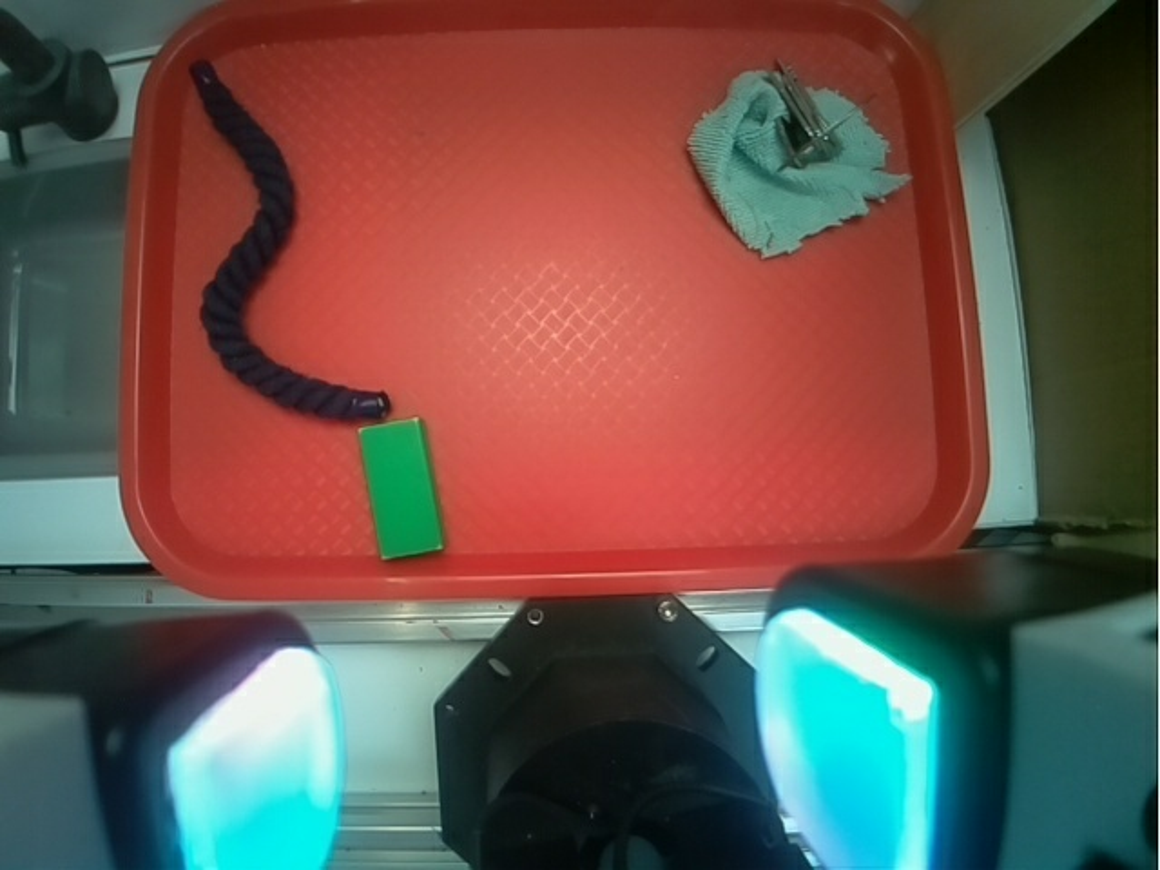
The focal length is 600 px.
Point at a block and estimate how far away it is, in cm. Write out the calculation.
Pixel: (401, 488)
Edges: (390, 423), (414, 557)
Apparent size = √((414 - 390)² + (557 - 423)²) = 136 px
Actual size ≈ 6.1 cm
Distance = focal length · actual size / apparent size = 600 · 6.1 / 136 = 26.9 cm
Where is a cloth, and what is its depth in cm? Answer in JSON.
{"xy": [787, 173], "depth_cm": 28.1}
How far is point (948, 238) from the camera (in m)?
0.278
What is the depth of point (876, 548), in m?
0.283
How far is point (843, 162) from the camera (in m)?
0.289
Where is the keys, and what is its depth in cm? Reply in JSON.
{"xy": [800, 122], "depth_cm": 28.1}
